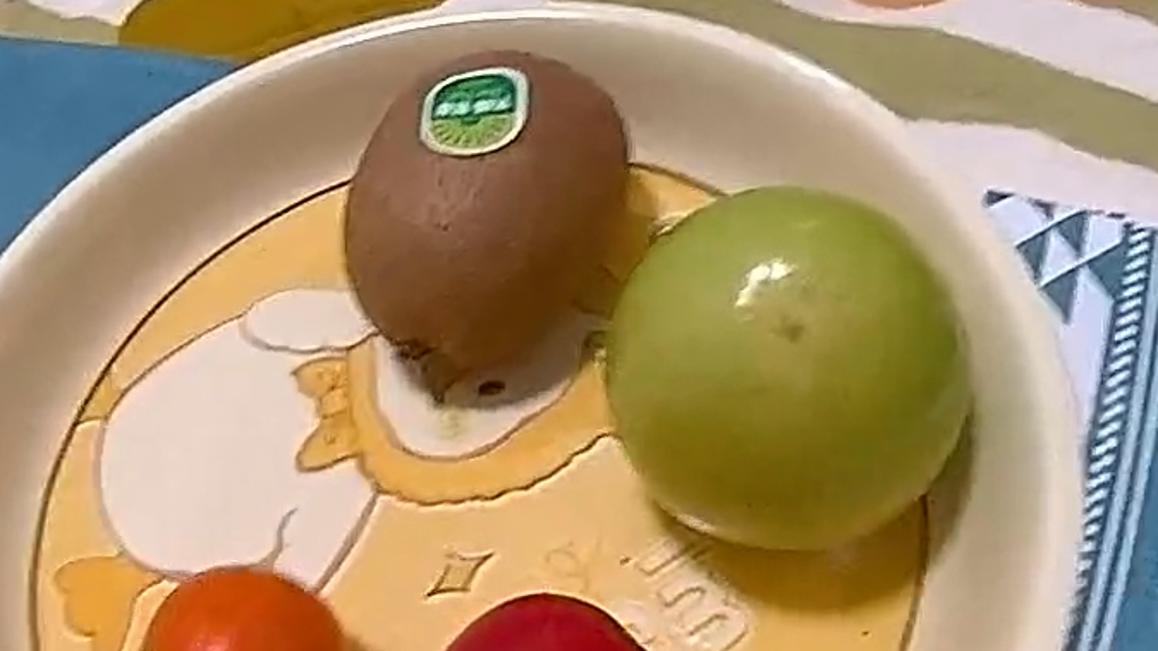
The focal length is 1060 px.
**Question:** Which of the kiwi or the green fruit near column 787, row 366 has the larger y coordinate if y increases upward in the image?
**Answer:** The kiwi

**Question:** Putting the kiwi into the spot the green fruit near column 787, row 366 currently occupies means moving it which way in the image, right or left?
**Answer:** Right

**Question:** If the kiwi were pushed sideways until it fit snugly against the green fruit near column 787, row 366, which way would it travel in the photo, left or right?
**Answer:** Right

